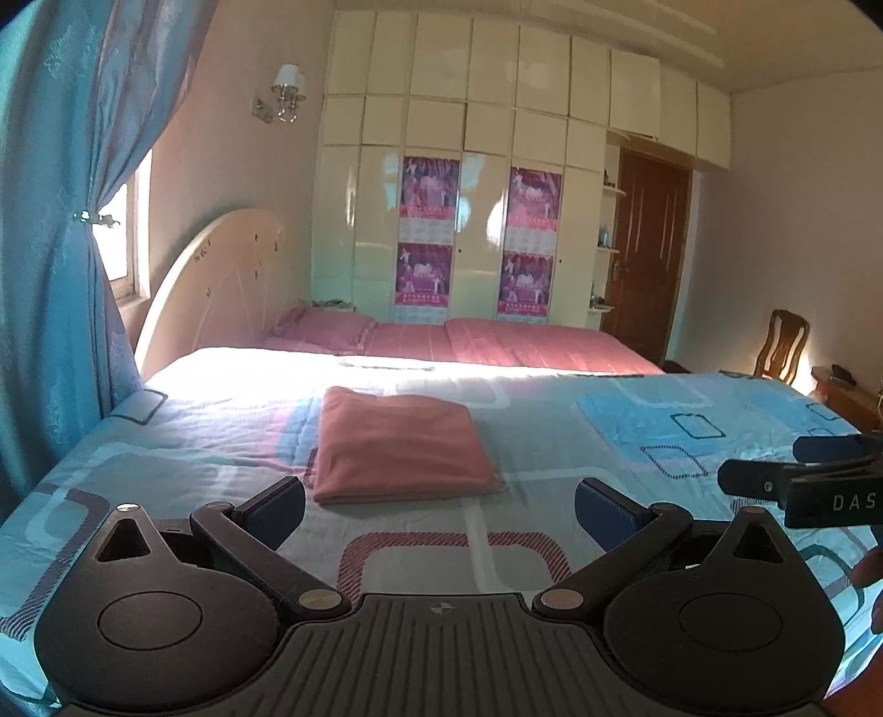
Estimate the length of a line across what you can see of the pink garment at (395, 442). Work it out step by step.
Actual size ≈ 21.2 cm
Edge pixels: (317, 446), (480, 439)
Size in the image = √((480 − 317)² + (446 − 439)²) = 163 px
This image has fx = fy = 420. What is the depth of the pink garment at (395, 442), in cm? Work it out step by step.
Distance = focal length × actual size ÷ size in the image = 420 × 21.2 ÷ 163 = 54.6 cm
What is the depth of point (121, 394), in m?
0.58
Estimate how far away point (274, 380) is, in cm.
77.5
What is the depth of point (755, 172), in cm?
235.4
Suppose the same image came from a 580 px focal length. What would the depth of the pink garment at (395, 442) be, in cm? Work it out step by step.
Distance = focal length × actual size ÷ size in the image = 580 × 21.2 ÷ 163 = 75.4 cm
